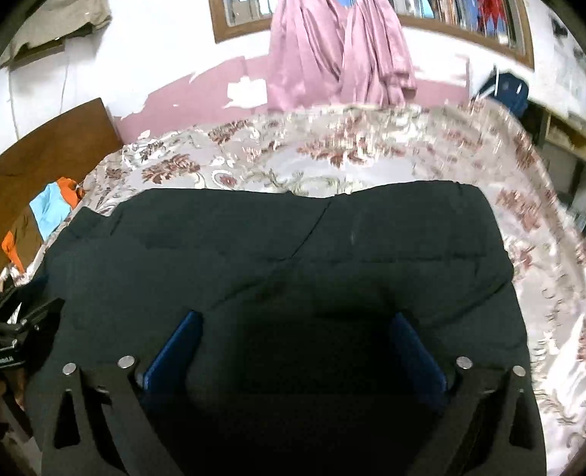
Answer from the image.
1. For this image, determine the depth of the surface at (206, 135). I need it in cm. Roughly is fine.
~81 cm
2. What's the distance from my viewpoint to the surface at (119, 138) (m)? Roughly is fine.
~1.16 m
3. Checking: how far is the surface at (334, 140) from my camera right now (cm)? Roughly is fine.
~41 cm
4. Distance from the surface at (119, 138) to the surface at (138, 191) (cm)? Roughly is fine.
~123 cm
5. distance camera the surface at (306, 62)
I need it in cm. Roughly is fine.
~82 cm
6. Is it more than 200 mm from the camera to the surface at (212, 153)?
yes
